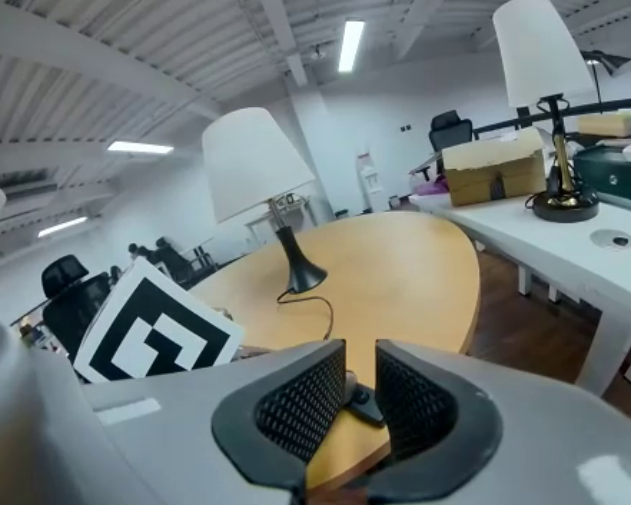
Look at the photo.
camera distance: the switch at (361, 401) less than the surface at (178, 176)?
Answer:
Yes
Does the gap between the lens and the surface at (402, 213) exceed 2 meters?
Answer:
No
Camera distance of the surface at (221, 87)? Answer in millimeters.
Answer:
2949 millimeters
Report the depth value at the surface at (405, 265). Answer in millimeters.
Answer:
377 millimeters
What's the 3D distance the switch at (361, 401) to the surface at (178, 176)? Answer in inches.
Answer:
199.5 inches
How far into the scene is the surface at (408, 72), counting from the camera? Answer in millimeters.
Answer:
2924 millimeters
